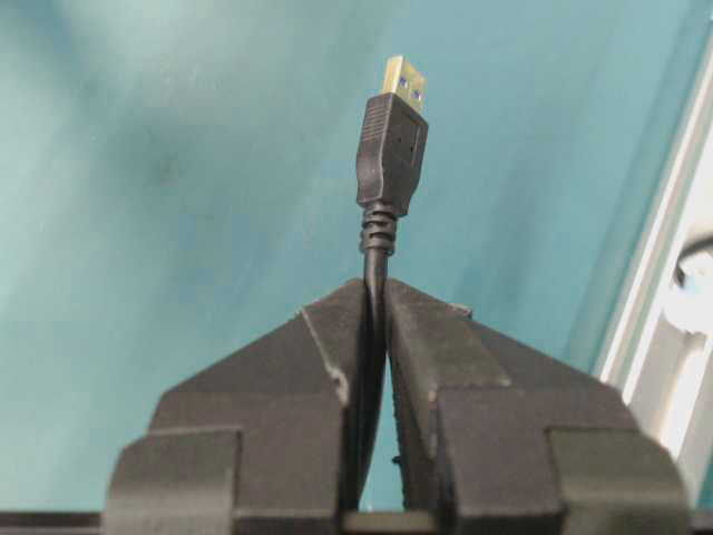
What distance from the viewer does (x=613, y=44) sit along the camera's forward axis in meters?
0.263

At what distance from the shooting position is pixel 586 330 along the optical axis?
0.776 feet

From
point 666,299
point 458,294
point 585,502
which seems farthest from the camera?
point 458,294

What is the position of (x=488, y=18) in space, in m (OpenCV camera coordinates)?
(0.049, -0.093, 0.260)

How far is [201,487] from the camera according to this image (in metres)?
0.065

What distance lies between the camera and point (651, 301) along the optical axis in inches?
8.44

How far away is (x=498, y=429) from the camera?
0.073 metres

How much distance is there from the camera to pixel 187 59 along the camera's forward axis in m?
0.242

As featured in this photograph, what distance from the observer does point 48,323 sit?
0.712 ft

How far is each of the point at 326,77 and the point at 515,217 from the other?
0.261ft

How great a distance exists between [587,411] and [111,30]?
0.718 feet

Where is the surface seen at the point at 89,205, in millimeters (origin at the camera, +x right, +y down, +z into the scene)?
(-82, -23, 227)

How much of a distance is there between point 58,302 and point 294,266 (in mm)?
72

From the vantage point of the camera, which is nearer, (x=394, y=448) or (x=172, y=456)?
(x=172, y=456)

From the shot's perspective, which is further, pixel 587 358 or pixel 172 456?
pixel 587 358

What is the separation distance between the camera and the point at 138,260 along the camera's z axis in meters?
0.225

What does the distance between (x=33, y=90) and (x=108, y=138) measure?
0.029 metres

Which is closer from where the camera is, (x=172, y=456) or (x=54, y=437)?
(x=172, y=456)

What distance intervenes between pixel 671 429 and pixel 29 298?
19.2cm

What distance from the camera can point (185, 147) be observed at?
0.771ft

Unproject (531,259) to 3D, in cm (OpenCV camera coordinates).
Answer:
(6.0, -0.6, 24.1)

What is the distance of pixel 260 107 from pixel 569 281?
11.8cm

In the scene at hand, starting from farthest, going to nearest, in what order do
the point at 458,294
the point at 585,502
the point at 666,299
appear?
1. the point at 458,294
2. the point at 666,299
3. the point at 585,502
